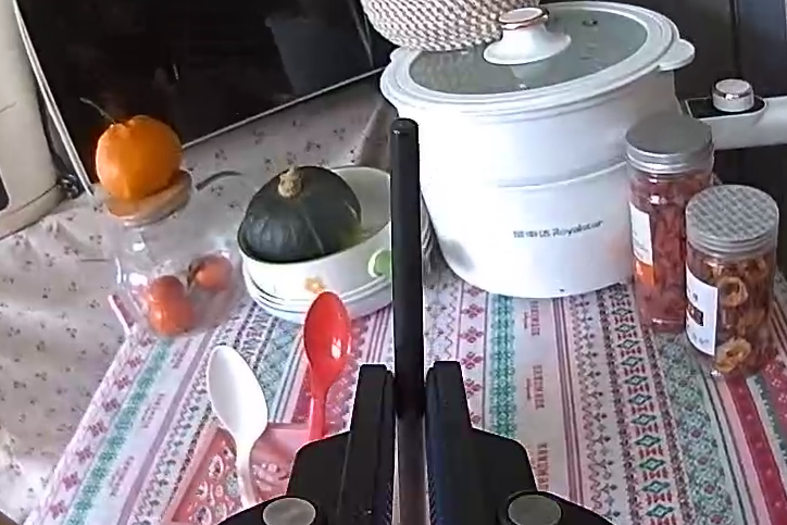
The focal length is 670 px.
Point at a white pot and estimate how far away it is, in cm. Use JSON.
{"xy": [526, 122], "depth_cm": 41.9}
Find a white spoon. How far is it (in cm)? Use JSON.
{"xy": [236, 397], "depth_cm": 32.8}
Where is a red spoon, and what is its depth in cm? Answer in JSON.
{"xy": [327, 319], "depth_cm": 31.6}
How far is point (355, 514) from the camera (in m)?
0.08
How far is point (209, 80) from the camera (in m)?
0.66
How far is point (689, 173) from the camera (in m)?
0.38
